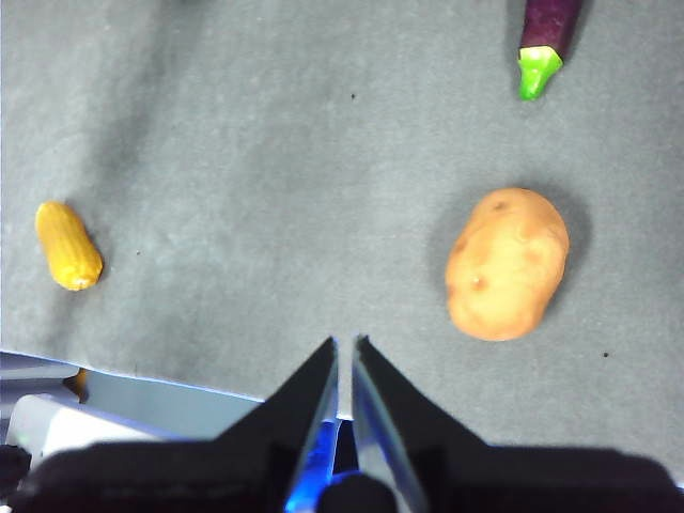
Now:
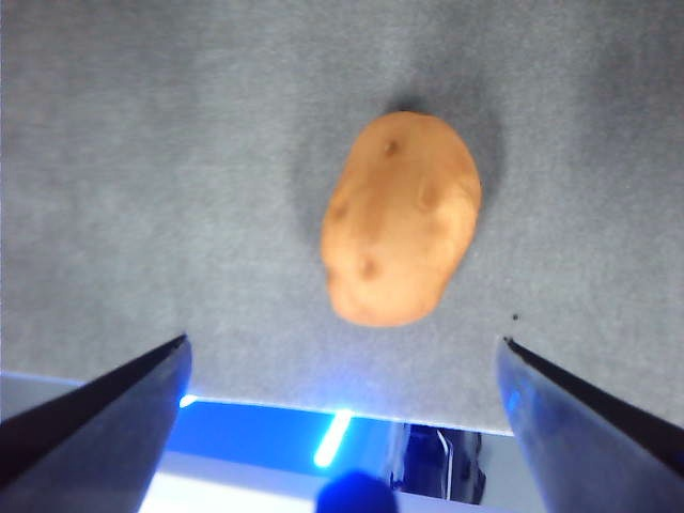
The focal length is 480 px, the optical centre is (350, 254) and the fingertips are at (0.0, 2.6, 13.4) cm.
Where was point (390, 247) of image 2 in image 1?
[495, 267]
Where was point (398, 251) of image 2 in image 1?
[501, 270]
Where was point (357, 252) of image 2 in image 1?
[471, 272]
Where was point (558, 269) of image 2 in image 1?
[641, 315]
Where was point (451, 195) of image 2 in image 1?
[542, 234]
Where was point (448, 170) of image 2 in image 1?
[541, 219]
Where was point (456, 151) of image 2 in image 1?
[548, 209]
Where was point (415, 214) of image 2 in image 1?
[515, 244]
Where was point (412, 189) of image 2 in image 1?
[512, 228]
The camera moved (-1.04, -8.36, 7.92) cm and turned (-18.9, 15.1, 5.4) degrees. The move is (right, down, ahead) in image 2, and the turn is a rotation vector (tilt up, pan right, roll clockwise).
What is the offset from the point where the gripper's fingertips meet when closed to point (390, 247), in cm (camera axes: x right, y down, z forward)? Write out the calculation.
Same point in image 1: (495, 267)
Lens distortion: small
Corrected for the turn = (495, 267) rotated by (18.9, -15.1, -5.4) degrees = (360, 98)
Parallax in y = 98 - 247 = -149 px
Pixels from centre = 98 - 254 = -156 px
Depth = (focal length · move down - pixels from centre · move ahead) / parallax = (480 · (-8.36) - (-156) · 7.92) / (-149) = (-4012.8 - (-1235.52)) / (-149) = -2777.28 / (-149) = 18.6 cm
Right of the camera = (x - centre x) · depth / focal length = (390 - 350) · 18.6 / 480 = 1.6 cm
Down from the camera = (y - centre y) · depth / focal length = (247 - 254) · 18.6 / 480 = -0.3 cm
From the fingertips = (right, down, depth) - fingertips = (1.6, -0.3, 18.6) - (0.0, 2.6, 13.4) = (1.6, -2.9, 5.2) cm
Would closing now pinch that exact spot? no
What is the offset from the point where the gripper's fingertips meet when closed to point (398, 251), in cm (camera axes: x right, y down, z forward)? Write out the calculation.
Same point in image 1: (501, 270)
Lens distortion: small
Corrected for the turn = (501, 270) rotated by (18.9, -15.1, -5.4) degrees = (366, 101)
Parallax in y = 101 - 251 = -150 px
Pixels from centre = 101 - 254 = -153 px
Depth = (focal length · move down - pixels from centre · move ahead) / parallax = (480 · (-8.36) - (-153) · 7.92) / (-150) = (-4012.8 - (-1211.76)) / (-150) = -2801.04 / (-150) = 18.7 cm
Right of the camera = (x - centre x) · depth / focal length = (398 - 350) · 18.7 / 480 = 1.9 cm
Down from the camera = (y - centre y) · depth / focal length = (251 - 254) · 18.7 / 480 = -0.1 cm
From the fingertips = (right, down, depth) - fingertips = (1.9, -0.1, 18.7) - (0.0, 2.6, 13.4) = (1.9, -2.7, 5.3) cm
Would closing now pinch that exact spot? no
